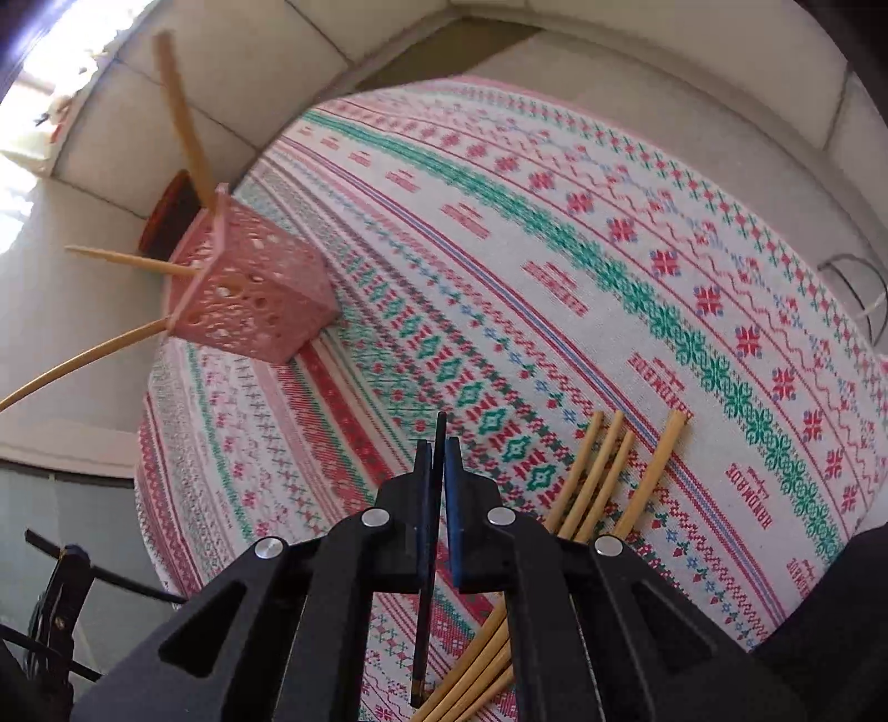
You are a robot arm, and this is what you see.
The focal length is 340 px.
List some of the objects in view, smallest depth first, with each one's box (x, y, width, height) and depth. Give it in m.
- pink utensil holder: [168, 184, 171, 179]; 0.160 m
- patterned tablecloth: [137, 78, 751, 642]; 0.170 m

